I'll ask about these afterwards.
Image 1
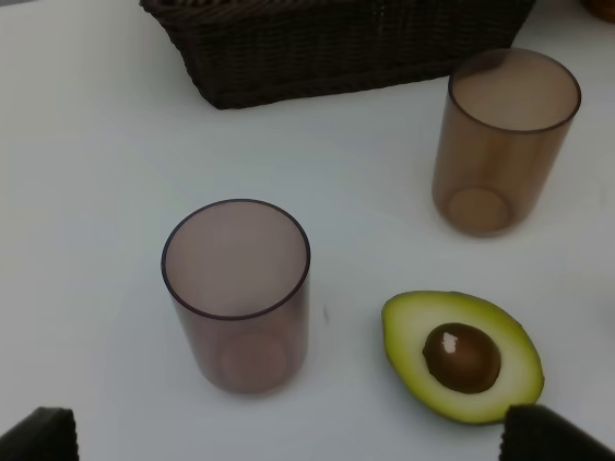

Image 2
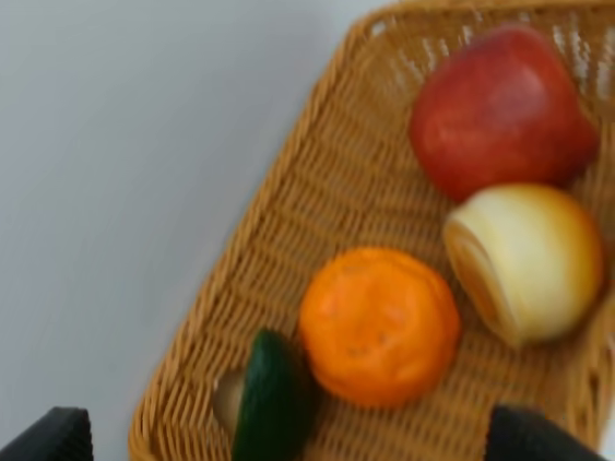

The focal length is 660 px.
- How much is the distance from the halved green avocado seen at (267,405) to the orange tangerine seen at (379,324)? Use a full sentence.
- The straight-line distance between the halved green avocado seen at (267,405) and the orange tangerine seen at (379,324) is 5.8 cm.
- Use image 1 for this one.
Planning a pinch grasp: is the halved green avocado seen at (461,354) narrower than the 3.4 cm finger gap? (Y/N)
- N
